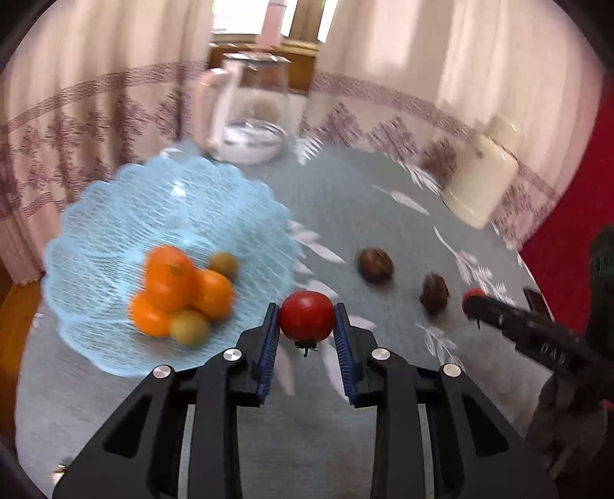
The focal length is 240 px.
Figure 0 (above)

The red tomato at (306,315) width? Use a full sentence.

The red tomato at (306,315) is approximately 2.8 centimeters in width.

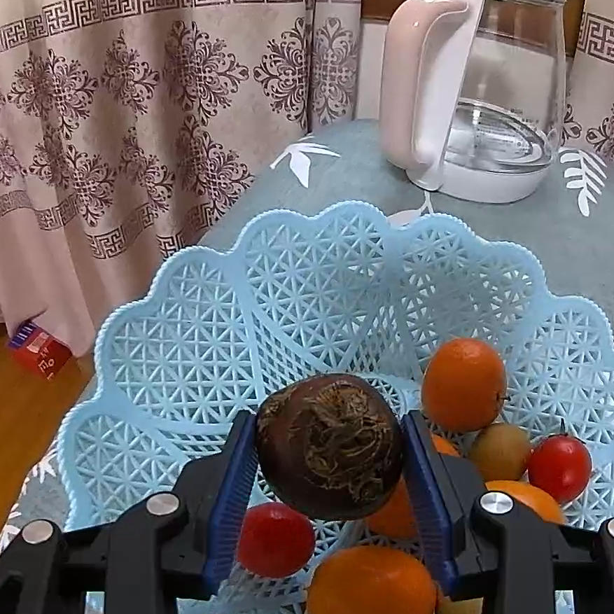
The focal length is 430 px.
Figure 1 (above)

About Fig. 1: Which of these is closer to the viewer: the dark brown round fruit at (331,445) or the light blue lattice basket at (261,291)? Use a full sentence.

When the dark brown round fruit at (331,445) and the light blue lattice basket at (261,291) are compared by distance to the camera, the closer is the dark brown round fruit.

